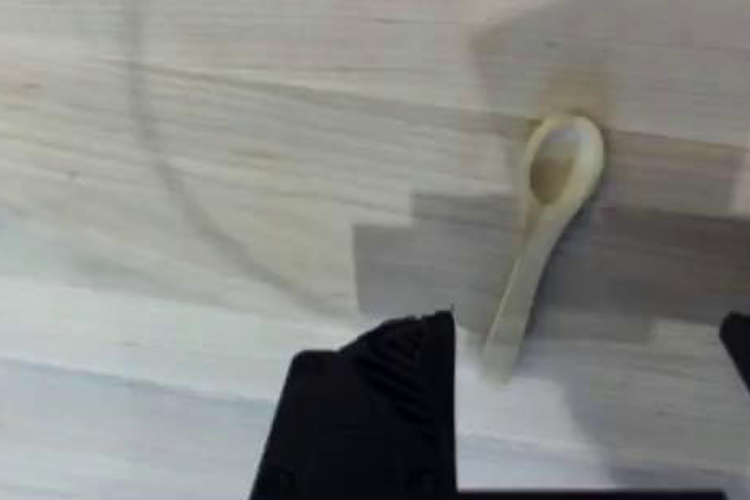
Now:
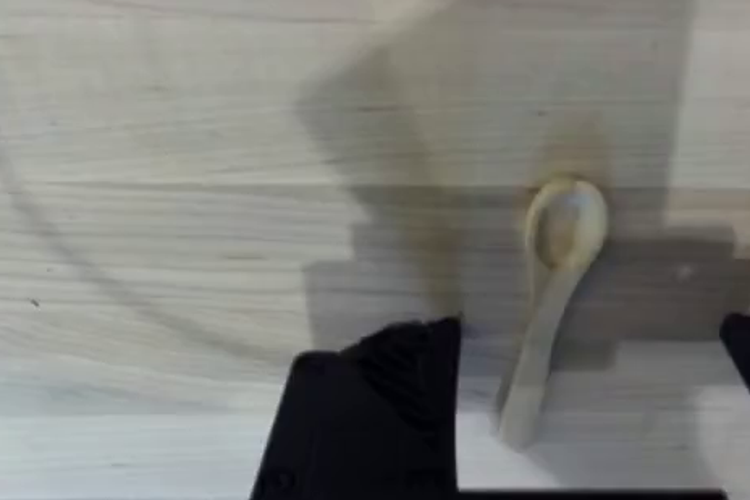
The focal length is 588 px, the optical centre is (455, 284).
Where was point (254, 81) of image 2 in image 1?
out of view
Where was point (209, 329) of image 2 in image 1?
[221, 221]
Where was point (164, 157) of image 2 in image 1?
[196, 47]
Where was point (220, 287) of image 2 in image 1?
[235, 181]
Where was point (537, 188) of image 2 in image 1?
[539, 120]
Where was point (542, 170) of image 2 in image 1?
[545, 103]
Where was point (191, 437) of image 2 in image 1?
[196, 326]
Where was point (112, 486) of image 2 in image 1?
[122, 363]
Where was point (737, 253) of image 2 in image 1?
[735, 215]
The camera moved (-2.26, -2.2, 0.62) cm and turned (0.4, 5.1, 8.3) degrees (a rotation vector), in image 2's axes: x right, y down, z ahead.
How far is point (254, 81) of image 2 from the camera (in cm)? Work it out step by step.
Same point in image 1: out of view, so can't triangulate
Estimated depth ≈ 15.8 cm
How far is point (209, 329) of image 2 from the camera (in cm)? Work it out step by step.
Same point in image 1: (221, 221)
Lens distortion: small
With the camera's turn undone = (221, 221) rotated by (-0.4, -5.1, -8.3) degrees = (152, 262)
Disparity in y = 262 − 329 = -67 px
Pixels from centre = 262 − 284 = -22 px
Depth = (focal length × move down − pixels from centre × move ahead) ÷ disparity = (588 × (-2.2) − (-22) × 0.62) ÷ (-67) = (-1293.6 − (-13.64)) ÷ (-67) = -1279.96 ÷ (-67) = 19.1 cm
